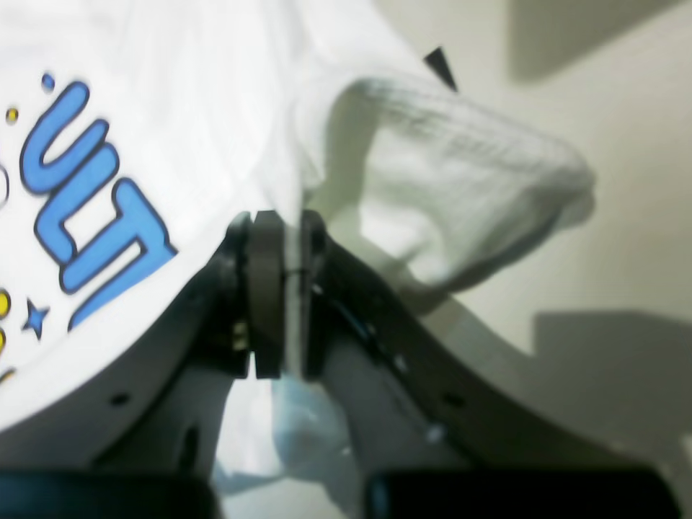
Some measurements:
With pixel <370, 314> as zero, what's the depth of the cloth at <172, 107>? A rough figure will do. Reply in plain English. Compared with pixel <370, 314>, the cloth at <172, 107> is farther from the lens by 11 cm.
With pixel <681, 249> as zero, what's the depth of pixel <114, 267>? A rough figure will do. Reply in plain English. Compared with pixel <681, 249>, pixel <114, 267> is farther from the lens by 6 cm.
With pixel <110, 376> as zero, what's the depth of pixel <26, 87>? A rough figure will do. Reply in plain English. Compared with pixel <110, 376>, pixel <26, 87> is farther from the lens by 16 cm.
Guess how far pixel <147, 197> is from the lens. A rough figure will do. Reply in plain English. In this image, the depth of pixel <147, 197> is roughly 19 cm.
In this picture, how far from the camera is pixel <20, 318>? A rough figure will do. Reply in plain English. Pixel <20, 318> appears at a camera distance of 21 cm.
